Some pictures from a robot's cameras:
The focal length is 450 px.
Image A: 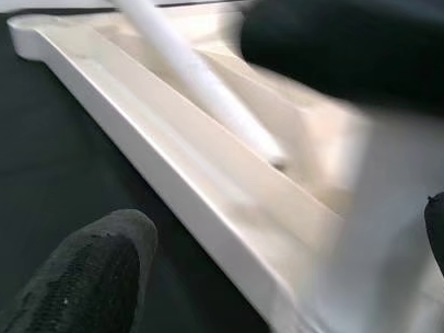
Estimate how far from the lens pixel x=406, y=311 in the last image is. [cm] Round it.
12
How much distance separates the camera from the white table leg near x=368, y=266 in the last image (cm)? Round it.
11
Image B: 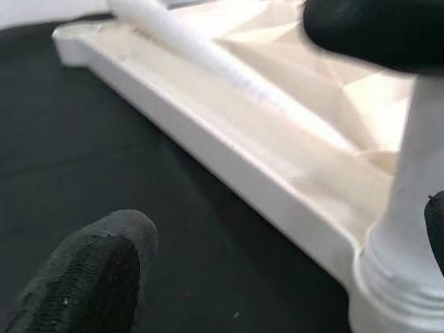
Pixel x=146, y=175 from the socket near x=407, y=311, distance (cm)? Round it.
19
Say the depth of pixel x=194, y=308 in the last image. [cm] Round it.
20
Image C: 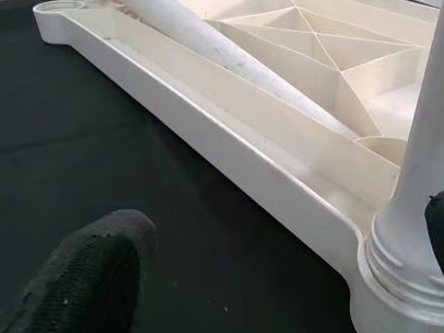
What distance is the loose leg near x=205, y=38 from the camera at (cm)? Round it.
33
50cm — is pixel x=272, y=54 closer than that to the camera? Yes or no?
yes
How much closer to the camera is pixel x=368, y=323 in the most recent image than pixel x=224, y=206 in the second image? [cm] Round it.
10
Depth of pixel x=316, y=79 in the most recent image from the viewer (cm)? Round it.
30
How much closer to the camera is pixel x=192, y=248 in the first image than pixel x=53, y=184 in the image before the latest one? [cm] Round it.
7
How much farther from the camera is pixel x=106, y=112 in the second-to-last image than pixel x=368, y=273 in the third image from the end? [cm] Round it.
26
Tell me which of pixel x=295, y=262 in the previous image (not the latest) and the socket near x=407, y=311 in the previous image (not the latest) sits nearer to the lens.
socket near x=407, y=311 in the previous image (not the latest)
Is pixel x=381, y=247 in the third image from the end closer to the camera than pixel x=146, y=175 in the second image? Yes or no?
yes
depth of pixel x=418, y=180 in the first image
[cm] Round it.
9
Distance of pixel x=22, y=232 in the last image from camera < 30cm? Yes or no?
yes
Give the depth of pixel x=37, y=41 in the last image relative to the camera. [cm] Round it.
45
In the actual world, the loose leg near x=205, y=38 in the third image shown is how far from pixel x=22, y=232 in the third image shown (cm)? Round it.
19
